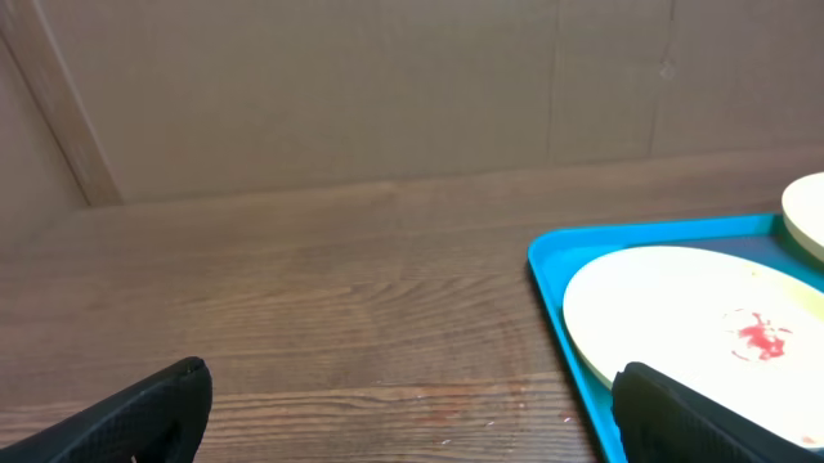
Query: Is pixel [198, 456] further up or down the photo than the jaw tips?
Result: Down.
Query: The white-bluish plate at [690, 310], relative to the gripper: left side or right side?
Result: Right.
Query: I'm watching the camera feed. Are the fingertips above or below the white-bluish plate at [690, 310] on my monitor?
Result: Below.
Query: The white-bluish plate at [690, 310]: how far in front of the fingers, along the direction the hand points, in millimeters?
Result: 193 mm.
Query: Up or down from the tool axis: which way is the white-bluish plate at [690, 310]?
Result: Down.
